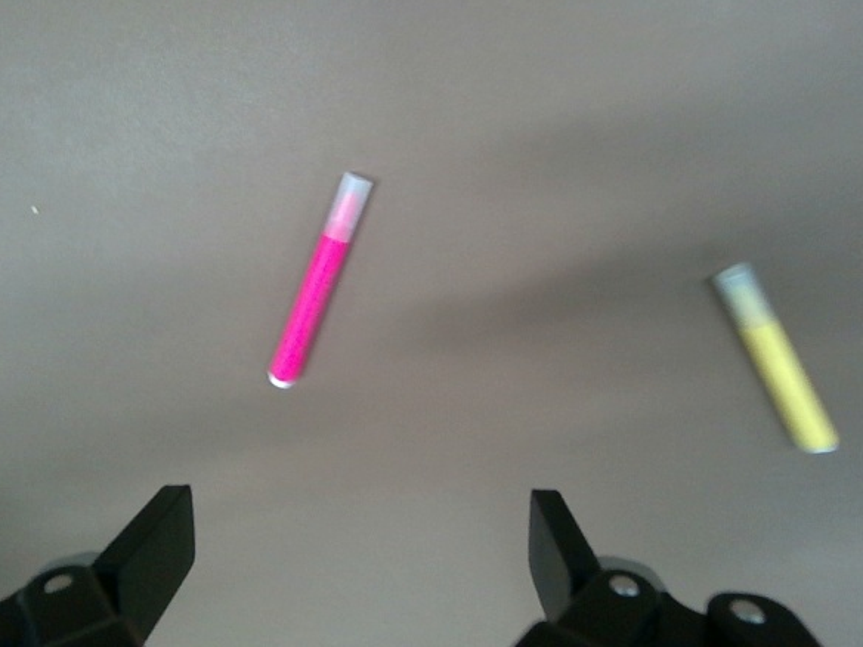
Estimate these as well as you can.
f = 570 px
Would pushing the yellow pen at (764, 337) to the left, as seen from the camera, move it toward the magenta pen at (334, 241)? Yes.
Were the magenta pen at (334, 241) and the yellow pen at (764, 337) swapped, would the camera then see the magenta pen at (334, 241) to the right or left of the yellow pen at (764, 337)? Right.
